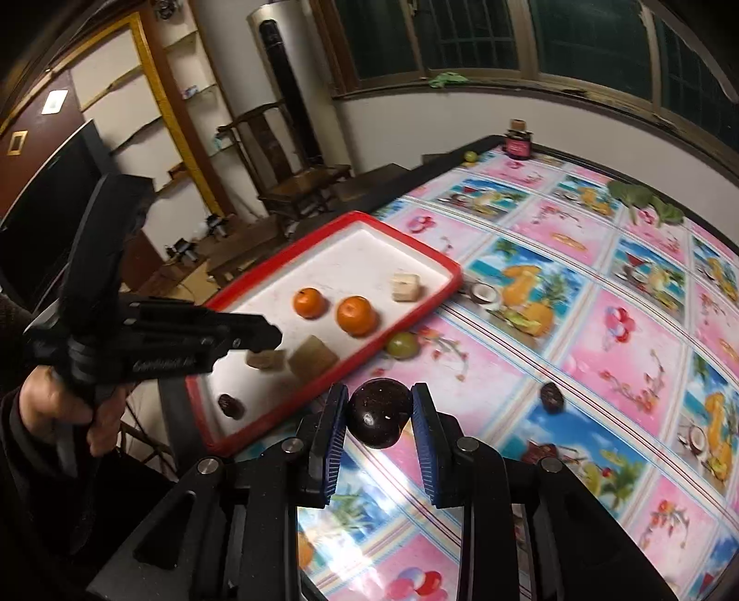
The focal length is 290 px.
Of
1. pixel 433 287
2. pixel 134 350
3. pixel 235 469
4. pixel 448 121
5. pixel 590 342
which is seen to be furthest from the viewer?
pixel 448 121

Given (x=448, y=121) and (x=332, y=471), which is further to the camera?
(x=448, y=121)

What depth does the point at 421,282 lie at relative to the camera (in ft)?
1.01

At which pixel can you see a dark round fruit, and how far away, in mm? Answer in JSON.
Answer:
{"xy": [380, 412], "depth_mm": 107}

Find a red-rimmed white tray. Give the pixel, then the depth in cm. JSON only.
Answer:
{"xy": [444, 264], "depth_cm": 29.5}

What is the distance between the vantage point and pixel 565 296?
0.25 metres

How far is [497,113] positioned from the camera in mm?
1024

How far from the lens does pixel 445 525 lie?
0.16m

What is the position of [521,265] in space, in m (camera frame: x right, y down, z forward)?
(0.167, -0.061, 0.296)

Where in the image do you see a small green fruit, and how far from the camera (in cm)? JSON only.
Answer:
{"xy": [470, 156], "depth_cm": 50.2}

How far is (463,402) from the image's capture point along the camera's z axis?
215mm

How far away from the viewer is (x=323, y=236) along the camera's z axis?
386 millimetres

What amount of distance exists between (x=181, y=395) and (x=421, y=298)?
1.012 feet

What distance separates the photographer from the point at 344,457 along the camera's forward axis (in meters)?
0.21

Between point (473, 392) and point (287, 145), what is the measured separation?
6.489 ft

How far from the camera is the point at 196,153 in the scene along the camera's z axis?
136.4 centimetres

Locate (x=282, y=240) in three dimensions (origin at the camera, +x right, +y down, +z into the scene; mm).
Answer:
(-410, -339, 1157)

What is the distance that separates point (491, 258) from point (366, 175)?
1162mm

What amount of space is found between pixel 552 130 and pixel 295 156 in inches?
62.73

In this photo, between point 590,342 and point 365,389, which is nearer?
point 365,389
